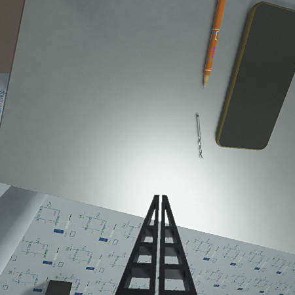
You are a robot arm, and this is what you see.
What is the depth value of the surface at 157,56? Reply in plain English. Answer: 8.2 inches or so.
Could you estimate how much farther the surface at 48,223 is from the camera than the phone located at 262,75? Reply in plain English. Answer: Just about 40.2 inches.
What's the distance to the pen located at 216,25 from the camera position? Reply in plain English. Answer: It's roughly 7.8 inches from the lens.
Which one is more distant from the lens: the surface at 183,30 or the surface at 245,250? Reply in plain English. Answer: The surface at 245,250 is the farther one.
